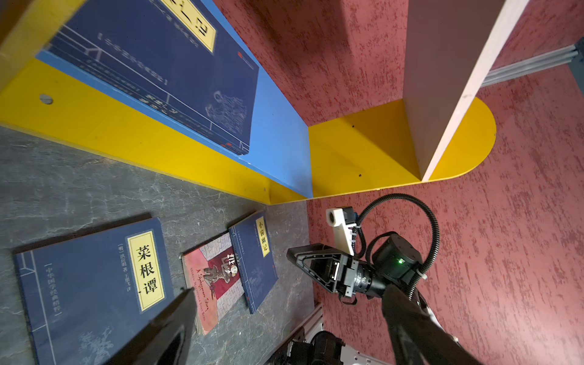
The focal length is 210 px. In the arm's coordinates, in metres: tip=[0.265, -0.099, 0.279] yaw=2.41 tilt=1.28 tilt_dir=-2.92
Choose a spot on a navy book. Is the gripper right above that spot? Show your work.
Navy book: at (248, 232)
Going straight down, the gripper lands at: (49, 292)
Error right in the picture ≈ 0.295 m
Error up in the picture ≈ 0.109 m
Picture right, in the arm's axes = (cos(yaw), sin(yaw)) = (cos(2.41), sin(2.41)) = (-0.744, 0.668)
Picture up, in the arm's axes = (-sin(yaw), cos(yaw)) = (-0.668, -0.744)
Move = error right * picture right + error up * picture up = 0.295 * (-0.744, 0.668) + 0.109 * (-0.668, -0.744) = (-0.292, 0.116) m
Target = tip + move = (0.265, -0.099) + (-0.292, 0.116) = (-0.027, 0.017) m
Distance to move = sqrt((-0.292)^2 + 0.116^2) = 0.314 m
Lined up (within 0.02 m)? 0.314 >= 0.02, so no
